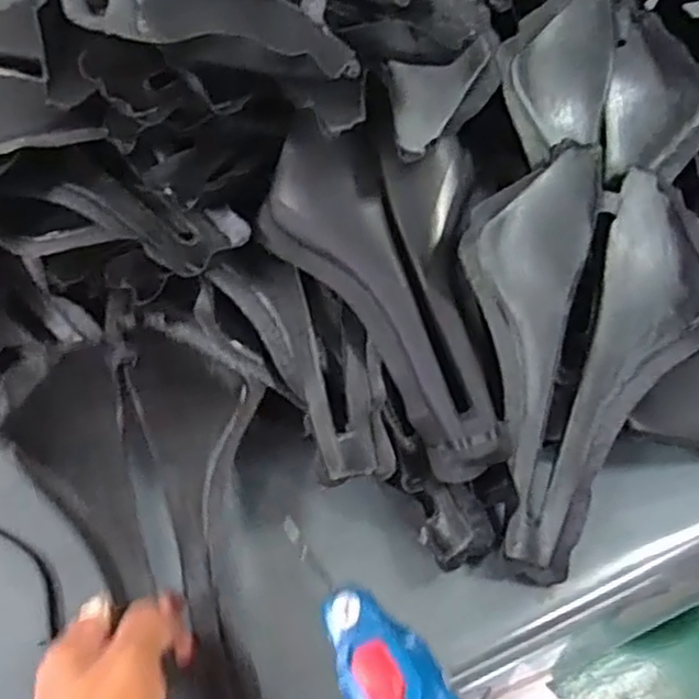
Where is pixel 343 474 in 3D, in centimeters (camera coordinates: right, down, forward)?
(-0.3, 6.5, 37.9)

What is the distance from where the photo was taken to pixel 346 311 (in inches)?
16.41

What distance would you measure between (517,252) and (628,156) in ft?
0.33

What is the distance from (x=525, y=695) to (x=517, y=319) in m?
0.33

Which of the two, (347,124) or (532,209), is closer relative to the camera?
(347,124)

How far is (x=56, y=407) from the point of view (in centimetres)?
41.1

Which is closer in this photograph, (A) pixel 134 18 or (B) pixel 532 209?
(A) pixel 134 18

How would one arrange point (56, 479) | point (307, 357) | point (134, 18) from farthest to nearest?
point (307, 357), point (56, 479), point (134, 18)

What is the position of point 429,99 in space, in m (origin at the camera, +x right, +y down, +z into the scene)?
(0.043, -0.135, 0.392)

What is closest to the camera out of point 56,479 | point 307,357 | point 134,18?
point 134,18

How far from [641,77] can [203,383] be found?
0.33 m

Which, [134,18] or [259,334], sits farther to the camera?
[259,334]

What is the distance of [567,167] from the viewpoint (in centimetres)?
40.6

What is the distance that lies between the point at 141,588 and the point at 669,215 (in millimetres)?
352

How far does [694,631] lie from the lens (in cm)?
121.2

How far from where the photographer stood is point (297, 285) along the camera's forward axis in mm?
426

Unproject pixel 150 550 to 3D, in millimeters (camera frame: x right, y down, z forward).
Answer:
(-102, 102, 369)

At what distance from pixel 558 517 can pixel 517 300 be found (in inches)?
4.84

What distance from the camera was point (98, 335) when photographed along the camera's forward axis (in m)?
0.47

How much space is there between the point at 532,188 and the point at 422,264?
0.07 metres

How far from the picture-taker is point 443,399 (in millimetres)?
386

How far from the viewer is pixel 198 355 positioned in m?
0.44

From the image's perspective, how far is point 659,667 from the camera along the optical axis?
1174mm
